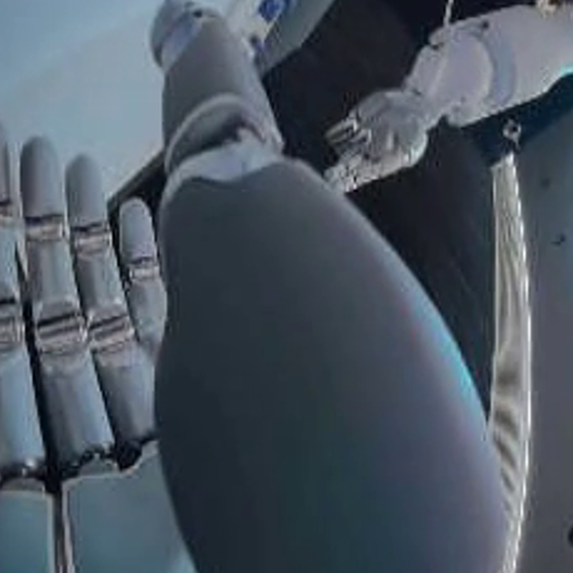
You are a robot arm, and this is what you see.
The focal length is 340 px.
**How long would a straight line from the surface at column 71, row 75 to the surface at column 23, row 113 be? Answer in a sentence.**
The distance is about 3.1cm.

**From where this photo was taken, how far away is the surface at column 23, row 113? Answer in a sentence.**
The surface at column 23, row 113 sits about 12.1cm away.

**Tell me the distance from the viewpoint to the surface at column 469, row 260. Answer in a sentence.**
It's 211.6cm away.

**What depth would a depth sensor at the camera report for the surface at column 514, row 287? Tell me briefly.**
222.4cm or so.

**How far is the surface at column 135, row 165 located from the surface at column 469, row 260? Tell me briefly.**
Around 227.2cm.

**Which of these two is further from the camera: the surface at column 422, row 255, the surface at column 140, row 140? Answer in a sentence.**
The surface at column 422, row 255 is further.

